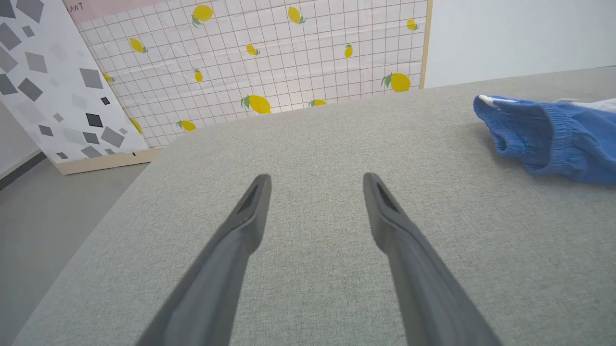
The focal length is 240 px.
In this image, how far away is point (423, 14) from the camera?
32.55 inches

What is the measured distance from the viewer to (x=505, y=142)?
0.241 meters

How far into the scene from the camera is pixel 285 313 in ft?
0.605

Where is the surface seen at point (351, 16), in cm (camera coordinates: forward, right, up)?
(82.4, 15.5, 52.3)

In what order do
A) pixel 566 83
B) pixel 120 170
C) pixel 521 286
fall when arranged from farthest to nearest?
pixel 120 170 → pixel 566 83 → pixel 521 286

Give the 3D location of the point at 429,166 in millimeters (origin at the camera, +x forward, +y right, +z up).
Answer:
(273, 143, -3)

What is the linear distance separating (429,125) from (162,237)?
1.247ft

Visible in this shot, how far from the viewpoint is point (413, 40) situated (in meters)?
0.873

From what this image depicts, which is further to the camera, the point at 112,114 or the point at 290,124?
the point at 112,114

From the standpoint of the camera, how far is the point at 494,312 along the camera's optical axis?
162 millimetres

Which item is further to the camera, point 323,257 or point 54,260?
point 54,260

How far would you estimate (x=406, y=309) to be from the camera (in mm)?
66

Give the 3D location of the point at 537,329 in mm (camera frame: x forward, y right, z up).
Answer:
(151, 159, -115)

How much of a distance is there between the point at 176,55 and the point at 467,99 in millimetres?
956

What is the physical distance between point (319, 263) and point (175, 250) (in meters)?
0.155

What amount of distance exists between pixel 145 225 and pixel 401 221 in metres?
0.315

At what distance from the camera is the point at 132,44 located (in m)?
0.848

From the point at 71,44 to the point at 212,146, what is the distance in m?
0.929

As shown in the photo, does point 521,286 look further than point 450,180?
No

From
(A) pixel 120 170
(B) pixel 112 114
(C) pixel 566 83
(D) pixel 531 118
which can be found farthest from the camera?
(A) pixel 120 170

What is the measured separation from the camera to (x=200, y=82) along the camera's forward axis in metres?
0.943

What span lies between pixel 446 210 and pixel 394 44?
33.31 inches

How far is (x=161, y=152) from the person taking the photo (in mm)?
470
